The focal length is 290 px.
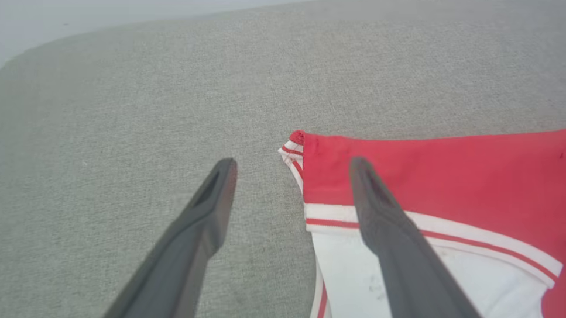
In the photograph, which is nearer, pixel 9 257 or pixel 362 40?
pixel 9 257

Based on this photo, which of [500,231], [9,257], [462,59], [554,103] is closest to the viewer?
[500,231]

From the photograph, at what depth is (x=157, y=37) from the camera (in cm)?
37.6

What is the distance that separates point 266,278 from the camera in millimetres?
196

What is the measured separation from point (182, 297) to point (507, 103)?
0.314 metres

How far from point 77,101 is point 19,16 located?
445 millimetres

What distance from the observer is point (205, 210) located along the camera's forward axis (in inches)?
3.32

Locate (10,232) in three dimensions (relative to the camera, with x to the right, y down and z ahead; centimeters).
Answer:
(-21.3, 5.8, 23.2)

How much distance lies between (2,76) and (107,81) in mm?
167

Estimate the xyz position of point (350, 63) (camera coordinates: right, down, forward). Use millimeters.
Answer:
(74, -105, 303)

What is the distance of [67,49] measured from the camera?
385mm

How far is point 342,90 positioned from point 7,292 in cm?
30.9

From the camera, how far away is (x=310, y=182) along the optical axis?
0.722ft

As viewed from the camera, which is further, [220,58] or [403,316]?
[220,58]

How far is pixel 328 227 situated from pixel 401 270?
0.140 meters

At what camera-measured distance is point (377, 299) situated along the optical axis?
17.9 cm

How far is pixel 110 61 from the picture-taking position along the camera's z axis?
352mm

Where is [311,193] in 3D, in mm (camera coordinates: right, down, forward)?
(22, 26, 215)

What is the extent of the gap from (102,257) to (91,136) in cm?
12.4

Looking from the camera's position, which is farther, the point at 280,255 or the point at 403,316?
the point at 280,255

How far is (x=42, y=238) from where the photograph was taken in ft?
0.738

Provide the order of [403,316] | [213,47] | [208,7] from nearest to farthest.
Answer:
1. [403,316]
2. [213,47]
3. [208,7]

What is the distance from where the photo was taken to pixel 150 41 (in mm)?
372
